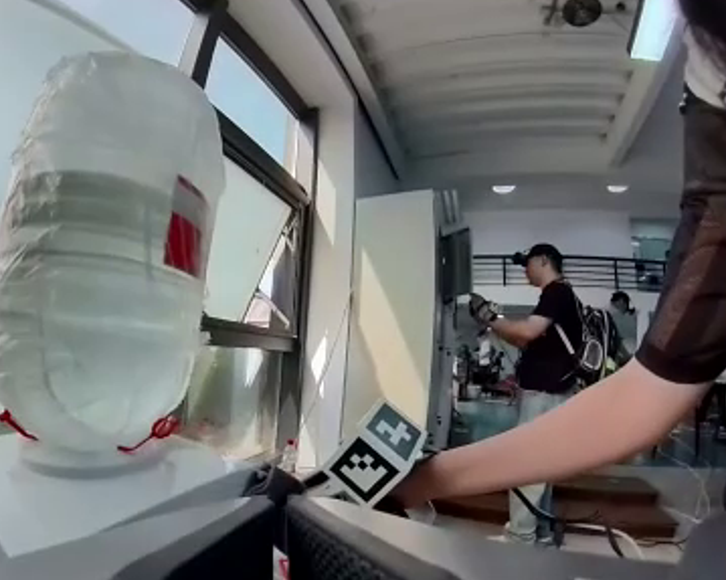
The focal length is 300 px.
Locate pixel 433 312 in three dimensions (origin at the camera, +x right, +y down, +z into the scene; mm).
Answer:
(330, 99, 1460)

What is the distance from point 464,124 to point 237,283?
2238 millimetres

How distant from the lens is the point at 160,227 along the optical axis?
25.7 centimetres

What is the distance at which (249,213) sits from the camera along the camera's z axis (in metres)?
1.366

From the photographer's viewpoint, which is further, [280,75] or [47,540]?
[280,75]

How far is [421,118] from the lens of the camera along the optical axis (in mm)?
2410

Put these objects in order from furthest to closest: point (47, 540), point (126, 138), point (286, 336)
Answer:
point (286, 336)
point (126, 138)
point (47, 540)

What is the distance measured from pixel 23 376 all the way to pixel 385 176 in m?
2.508

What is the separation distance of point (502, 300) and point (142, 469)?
7.191 meters

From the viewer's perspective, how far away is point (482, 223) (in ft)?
22.103

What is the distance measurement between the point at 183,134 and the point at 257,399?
4.787 ft

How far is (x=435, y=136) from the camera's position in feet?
8.563

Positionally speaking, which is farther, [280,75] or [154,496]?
[280,75]

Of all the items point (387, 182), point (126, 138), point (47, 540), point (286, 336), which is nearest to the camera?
point (47, 540)

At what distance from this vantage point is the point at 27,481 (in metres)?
0.132

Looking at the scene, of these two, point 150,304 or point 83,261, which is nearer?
point 83,261

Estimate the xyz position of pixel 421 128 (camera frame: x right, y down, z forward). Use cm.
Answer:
(52.1, -133.3, 252.5)

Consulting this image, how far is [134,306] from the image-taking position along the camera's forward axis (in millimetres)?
228

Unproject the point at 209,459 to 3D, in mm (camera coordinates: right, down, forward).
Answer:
(-185, 212, 309)

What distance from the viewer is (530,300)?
6472 mm

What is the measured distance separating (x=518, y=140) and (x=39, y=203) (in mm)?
3109

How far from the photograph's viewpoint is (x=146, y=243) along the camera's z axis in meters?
0.241

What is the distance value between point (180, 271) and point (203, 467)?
231 millimetres
